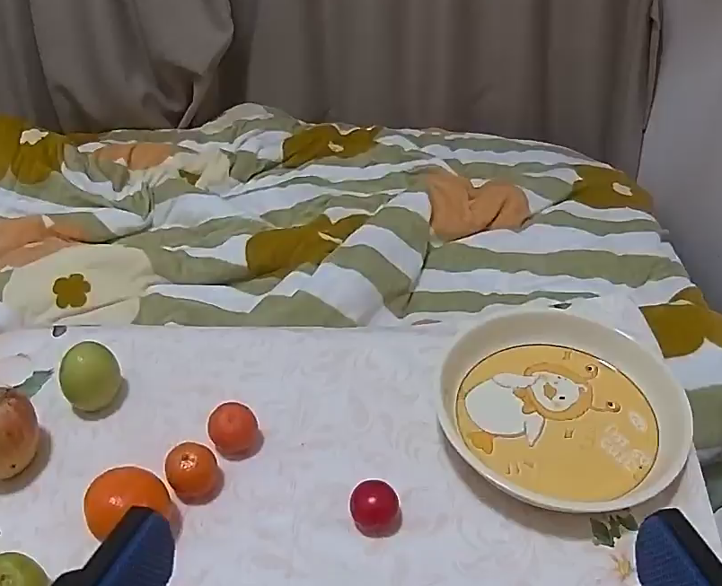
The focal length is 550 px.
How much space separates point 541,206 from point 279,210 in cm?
50.5

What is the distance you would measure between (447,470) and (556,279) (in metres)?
0.574

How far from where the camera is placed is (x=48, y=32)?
1.215 meters

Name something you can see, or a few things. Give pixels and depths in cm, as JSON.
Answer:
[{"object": "green striped flowered quilt", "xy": [221, 214], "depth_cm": 98.3}, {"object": "yellow cartoon", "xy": [670, 393], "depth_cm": 38.0}]

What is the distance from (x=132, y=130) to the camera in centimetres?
142.0

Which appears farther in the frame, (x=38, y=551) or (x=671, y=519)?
(x=38, y=551)

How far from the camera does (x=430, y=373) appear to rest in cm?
44.4

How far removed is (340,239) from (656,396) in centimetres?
60.7

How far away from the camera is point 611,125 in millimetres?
1405

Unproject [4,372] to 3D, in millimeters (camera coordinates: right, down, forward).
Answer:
(-344, 65, 447)

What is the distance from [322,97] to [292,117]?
10.4 centimetres

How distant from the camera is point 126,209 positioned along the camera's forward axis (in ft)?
3.381

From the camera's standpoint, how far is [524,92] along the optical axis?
144.5 centimetres

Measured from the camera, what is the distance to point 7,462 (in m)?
0.333

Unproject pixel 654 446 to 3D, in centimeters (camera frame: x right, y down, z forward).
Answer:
(22.2, 11.2, 36.3)

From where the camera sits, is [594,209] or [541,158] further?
[541,158]

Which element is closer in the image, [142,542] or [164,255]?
[142,542]

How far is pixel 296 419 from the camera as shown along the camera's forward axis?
0.406 metres
